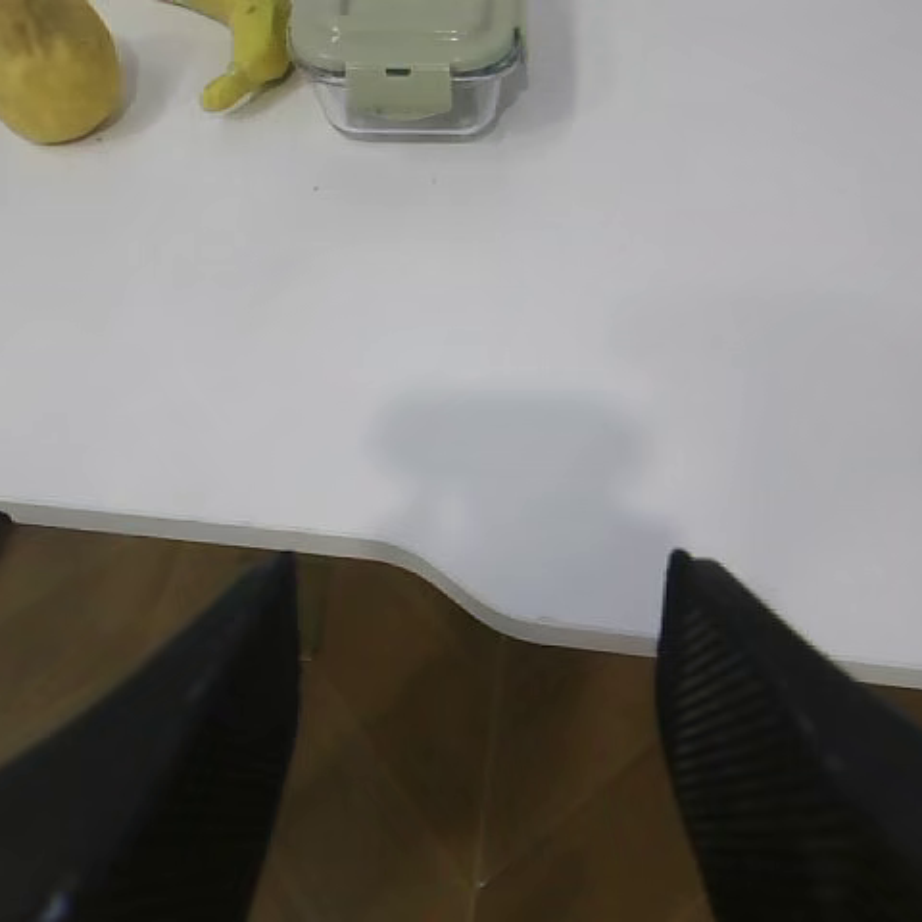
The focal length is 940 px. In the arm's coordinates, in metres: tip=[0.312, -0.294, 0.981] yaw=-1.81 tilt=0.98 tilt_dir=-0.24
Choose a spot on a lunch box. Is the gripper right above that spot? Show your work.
Lunch box: pixel (412, 75)
Where the gripper would land: (467, 853)
Offset right in the image ≈ -0.022 m
Offset up in the image ≈ 0.310 m
Image right, in the arm's axes = (cos(yaw), sin(yaw)) = (cos(-1.81), sin(-1.81)) = (-0.237, -0.972)
Image up, in the arm's axes = (-sin(yaw), cos(yaw)) = (0.972, -0.237)
Move = offset right * image right + offset up * image up = -0.022 * (-0.237, -0.972) + 0.310 * (0.972, -0.237) = (0.307, -0.052) m
Target = tip + move = (0.312, -0.294) + (0.307, -0.052) = (0.619, -0.346) m
Distance to move = sqrt(0.307^2 + (-0.052)^2) = 0.311 m
Lined up (within 0.02 m)? 0.311 >= 0.02, so no
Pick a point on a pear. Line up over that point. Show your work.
Pear: pixel (43, 72)
Where the gripper would land: (467, 853)
Offset right in the image ≈ -0.189 m
Offset up in the image ≈ 0.321 m
Image right, in the arm's axes = (cos(yaw), sin(yaw)) = (cos(-1.81), sin(-1.81)) = (-0.237, -0.972)
Image up, in the arm's axes = (-sin(yaw), cos(yaw)) = (0.972, -0.237)
Move = offset right * image right + offset up * image up = -0.189 * (-0.237, -0.972) + 0.321 * (0.972, -0.237) = (0.357, 0.108) m
Target = tip + move = (0.312, -0.294) + (0.357, 0.108) = (0.669, -0.186) m
Distance to move = sqrt(0.357^2 + 0.108^2) = 0.373 m
Already lined up (within 0.02 m)? 0.373 >= 0.02, so no
